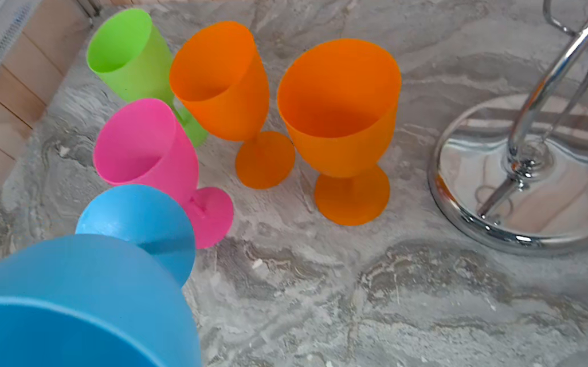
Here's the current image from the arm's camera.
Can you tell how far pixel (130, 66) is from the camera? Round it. 14 inches
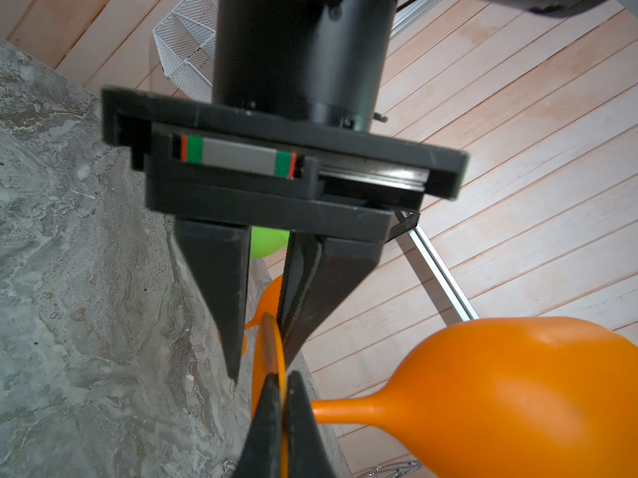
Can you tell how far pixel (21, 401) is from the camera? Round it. 7 inches
